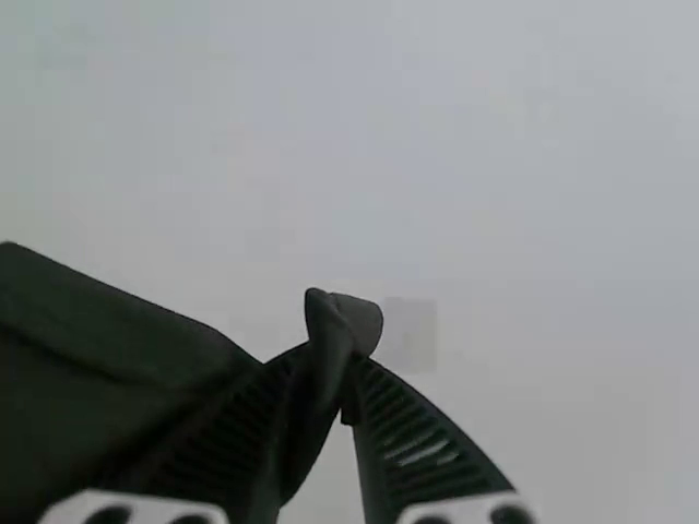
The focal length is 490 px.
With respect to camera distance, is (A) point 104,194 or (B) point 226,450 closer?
(B) point 226,450

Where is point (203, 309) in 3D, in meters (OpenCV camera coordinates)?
(-0.110, 0.033, 0.346)

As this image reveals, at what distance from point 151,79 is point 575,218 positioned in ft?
0.967

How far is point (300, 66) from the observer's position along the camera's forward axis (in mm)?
340

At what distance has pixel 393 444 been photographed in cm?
9.3

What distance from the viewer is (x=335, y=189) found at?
0.337 metres

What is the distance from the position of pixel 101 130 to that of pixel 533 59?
0.287m

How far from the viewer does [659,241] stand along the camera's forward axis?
31.7 cm

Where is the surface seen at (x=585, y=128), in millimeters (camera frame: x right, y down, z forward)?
(145, -87, 318)

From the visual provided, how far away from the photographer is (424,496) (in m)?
0.084

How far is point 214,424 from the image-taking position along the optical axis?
0.299ft

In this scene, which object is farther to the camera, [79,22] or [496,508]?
[79,22]

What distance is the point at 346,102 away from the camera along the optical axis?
337mm

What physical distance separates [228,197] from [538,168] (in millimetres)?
211

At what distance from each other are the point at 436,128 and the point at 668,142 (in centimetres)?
14.7

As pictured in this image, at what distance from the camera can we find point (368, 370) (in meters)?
0.114

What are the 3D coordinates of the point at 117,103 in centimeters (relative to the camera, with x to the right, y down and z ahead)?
(-16.1, -10.5, 32.7)

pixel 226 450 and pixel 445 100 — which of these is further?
pixel 445 100

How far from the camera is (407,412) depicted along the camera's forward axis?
0.324 ft

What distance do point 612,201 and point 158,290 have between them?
1.012 feet
